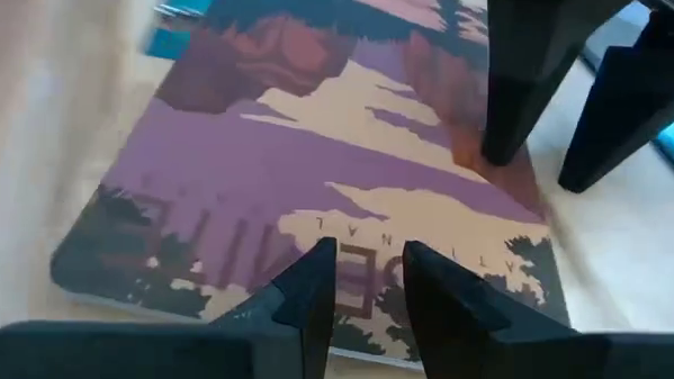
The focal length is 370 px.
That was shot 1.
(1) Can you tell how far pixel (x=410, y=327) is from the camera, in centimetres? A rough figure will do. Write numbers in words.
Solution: Eleven centimetres.
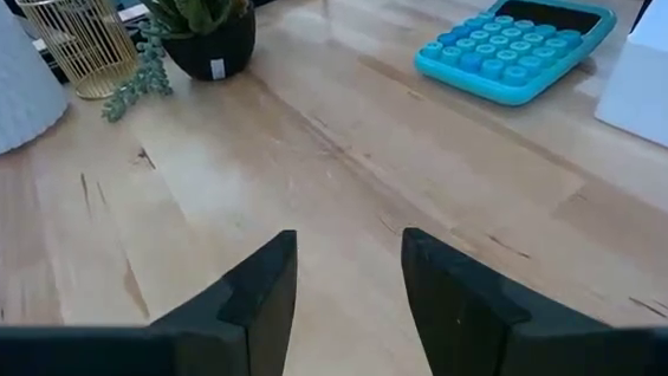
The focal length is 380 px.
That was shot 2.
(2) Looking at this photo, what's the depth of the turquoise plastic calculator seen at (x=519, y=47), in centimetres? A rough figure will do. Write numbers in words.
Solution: Thirty-one centimetres.
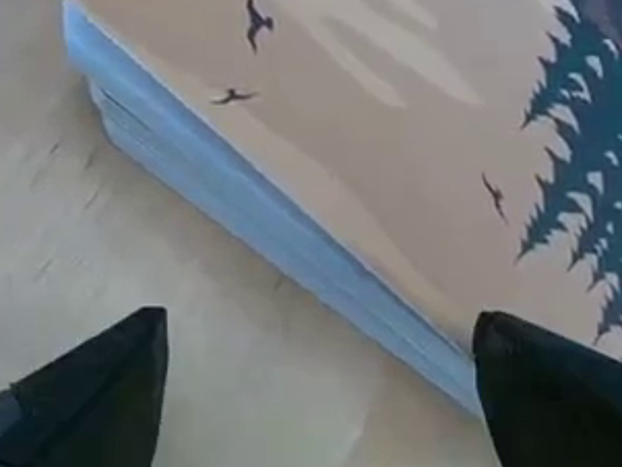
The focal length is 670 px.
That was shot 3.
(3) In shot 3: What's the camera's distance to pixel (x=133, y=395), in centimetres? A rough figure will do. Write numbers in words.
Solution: Nine centimetres.
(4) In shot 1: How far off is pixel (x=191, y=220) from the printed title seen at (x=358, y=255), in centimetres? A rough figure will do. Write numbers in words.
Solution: Five centimetres.
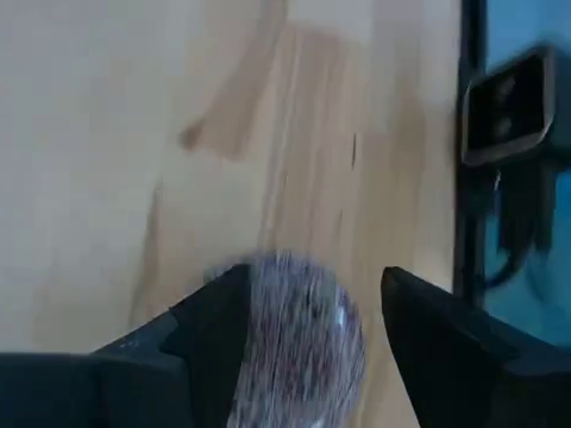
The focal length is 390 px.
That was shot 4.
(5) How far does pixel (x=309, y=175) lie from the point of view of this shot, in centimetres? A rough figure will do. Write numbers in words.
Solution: Seventeen centimetres.
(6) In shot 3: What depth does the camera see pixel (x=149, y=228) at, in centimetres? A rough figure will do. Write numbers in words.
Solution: Thirteen centimetres.
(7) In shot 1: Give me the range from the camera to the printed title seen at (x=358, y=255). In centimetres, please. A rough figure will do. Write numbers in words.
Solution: Twelve centimetres.
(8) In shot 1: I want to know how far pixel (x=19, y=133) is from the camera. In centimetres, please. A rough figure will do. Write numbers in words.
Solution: Twelve centimetres.
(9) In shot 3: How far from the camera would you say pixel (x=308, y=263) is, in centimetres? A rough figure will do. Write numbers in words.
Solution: Thirteen centimetres.
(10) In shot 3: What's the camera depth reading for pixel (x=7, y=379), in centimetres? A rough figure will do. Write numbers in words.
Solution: Twelve centimetres.
